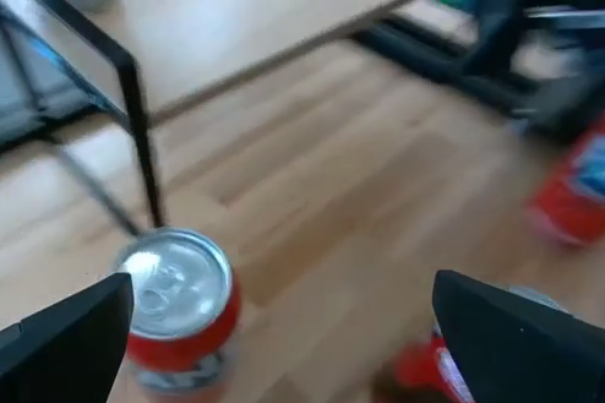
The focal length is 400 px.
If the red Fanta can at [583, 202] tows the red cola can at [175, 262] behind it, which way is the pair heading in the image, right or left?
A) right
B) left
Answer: A
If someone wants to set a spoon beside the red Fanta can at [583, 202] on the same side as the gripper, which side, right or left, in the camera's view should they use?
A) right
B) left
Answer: B
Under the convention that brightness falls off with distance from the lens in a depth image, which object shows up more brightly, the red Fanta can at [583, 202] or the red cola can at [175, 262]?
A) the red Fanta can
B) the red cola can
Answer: B
